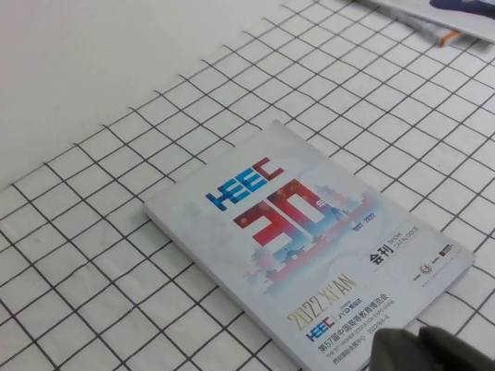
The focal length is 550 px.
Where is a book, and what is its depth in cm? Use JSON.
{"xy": [327, 263], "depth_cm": 57.8}
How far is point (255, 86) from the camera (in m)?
0.790
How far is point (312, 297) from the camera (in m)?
0.553
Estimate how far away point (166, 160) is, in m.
0.703
